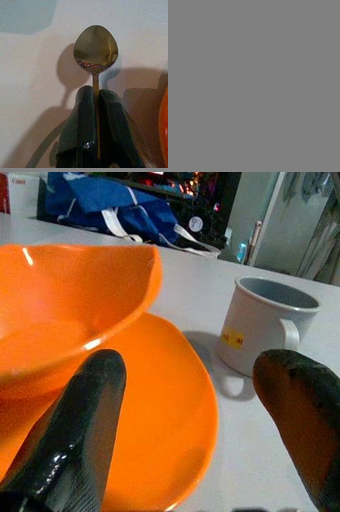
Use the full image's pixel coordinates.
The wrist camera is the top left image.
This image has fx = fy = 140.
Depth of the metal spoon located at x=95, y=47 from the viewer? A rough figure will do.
13 centimeters, roughly.
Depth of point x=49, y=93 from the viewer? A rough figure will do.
12 centimeters, roughly.
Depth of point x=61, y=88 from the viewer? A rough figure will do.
13 centimeters, roughly.
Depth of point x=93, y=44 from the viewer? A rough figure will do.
13 centimeters, roughly.
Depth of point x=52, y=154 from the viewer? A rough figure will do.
10 centimeters, roughly.
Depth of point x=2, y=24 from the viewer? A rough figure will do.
17 centimeters, roughly.
